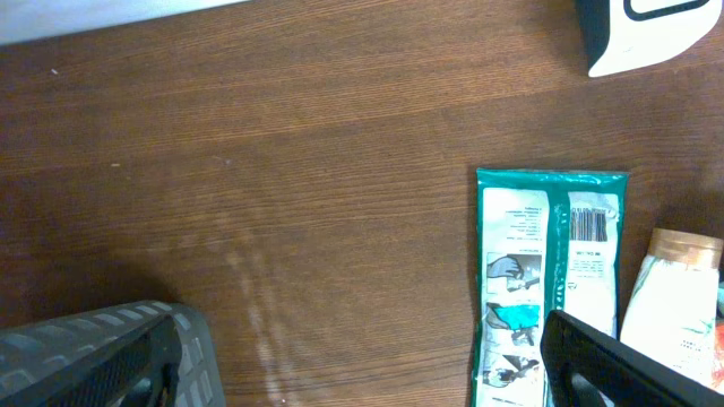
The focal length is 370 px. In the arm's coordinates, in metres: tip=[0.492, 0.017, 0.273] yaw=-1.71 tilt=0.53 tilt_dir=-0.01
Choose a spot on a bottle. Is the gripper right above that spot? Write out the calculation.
Bottle: at (668, 329)
Where the gripper would land: (382, 255)
Error right in the image: about 0.252 m
Error up in the image: about -0.060 m
Image right, in the arm's axes = (cos(yaw), sin(yaw)) = (cos(-1.71), sin(-1.71)) = (-0.139, -0.990)
Image up, in the arm's axes = (-sin(yaw), cos(yaw)) = (0.990, -0.139)
Move = error right * image right + error up * image up = 0.252 * (-0.139, -0.990) + (-0.060) * (0.990, -0.139) = (-0.094, -0.241) m
New position = tip + move = (0.492, 0.017) + (-0.094, -0.241) = (0.398, -0.224) m
Length of the move = sqrt((-0.094)^2 + (-0.241)^2) = 0.259 m
Lined up (within 0.02 m)? 0.259 >= 0.02, so no
